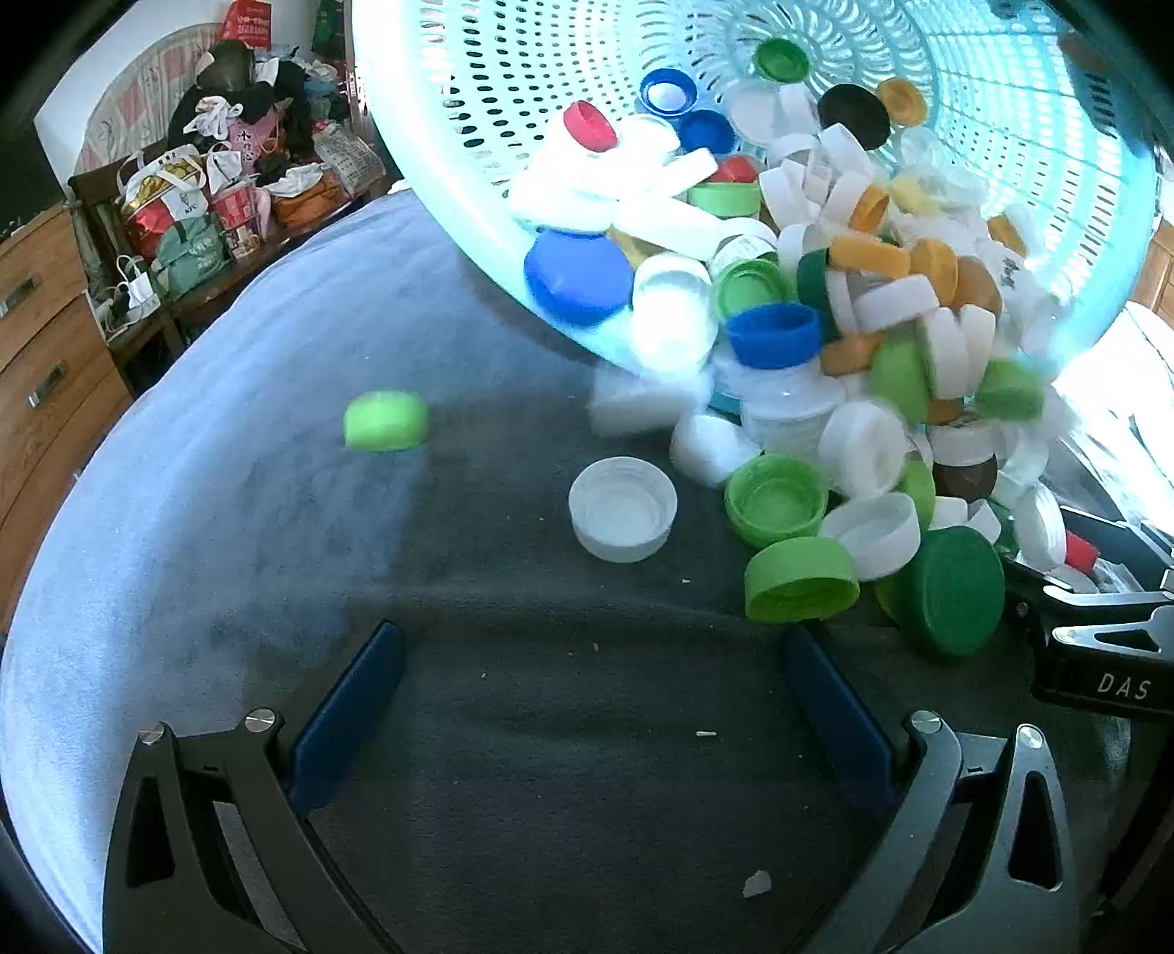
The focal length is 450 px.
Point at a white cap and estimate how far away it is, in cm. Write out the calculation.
Location: (621, 501)
Edges: (569, 510), (676, 510)
Size in pixels = 676 - 569 = 107 px
Real size ≈ 2.7 cm
Distance from the camera = focal length × real size / size in pixels = 450 × 2.7 / 107 = 11.4 cm
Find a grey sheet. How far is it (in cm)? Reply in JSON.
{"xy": [536, 796], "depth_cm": 8.1}
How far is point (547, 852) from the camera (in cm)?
7.2
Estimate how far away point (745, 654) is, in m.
0.104
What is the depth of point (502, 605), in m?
0.114
